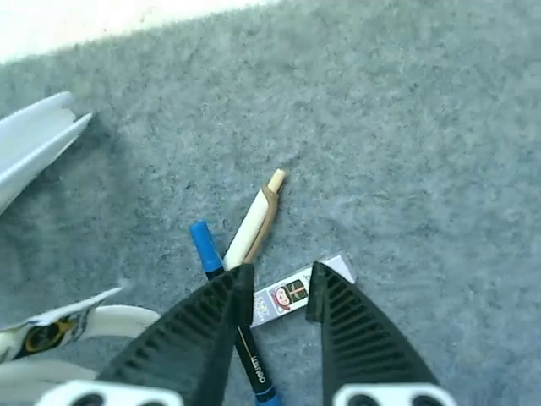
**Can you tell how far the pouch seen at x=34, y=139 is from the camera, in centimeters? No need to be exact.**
About 21 cm

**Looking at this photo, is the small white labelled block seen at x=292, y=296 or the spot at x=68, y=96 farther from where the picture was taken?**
The spot at x=68, y=96

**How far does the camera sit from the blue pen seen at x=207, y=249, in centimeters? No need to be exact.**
About 19 cm

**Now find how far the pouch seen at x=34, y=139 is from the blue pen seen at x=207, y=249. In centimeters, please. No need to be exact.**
About 11 cm

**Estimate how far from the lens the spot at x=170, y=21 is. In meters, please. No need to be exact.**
About 0.21 m

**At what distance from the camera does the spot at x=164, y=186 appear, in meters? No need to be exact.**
About 0.22 m

